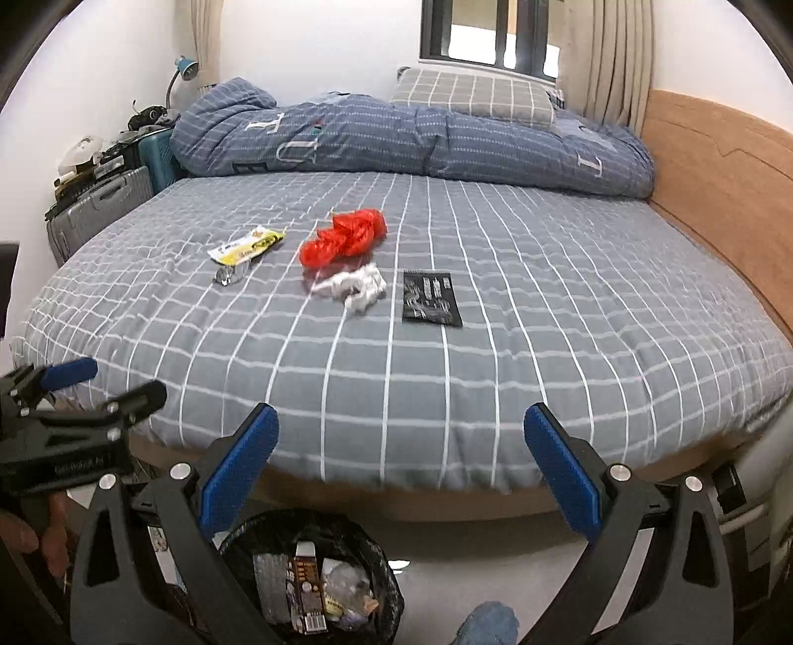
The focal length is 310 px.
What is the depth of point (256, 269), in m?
0.380
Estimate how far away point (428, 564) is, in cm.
48.9
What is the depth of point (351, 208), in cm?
58.8
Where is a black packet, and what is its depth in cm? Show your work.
Position in the image: (427, 296)
Edge pixels: (403, 298), (455, 299)
Size in pixels = √((455 - 403)² + (299 - 298)²) = 52 px
True size ≈ 5.8 cm
Distance from the camera = focal length · true size / size in pixels = 310 · 5.8 / 52 = 34.6 cm
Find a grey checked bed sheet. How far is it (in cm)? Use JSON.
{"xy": [590, 310], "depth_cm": 34.8}
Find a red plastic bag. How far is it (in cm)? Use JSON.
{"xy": [353, 233], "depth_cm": 37.6}
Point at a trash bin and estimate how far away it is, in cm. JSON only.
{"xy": [273, 532], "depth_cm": 36.4}
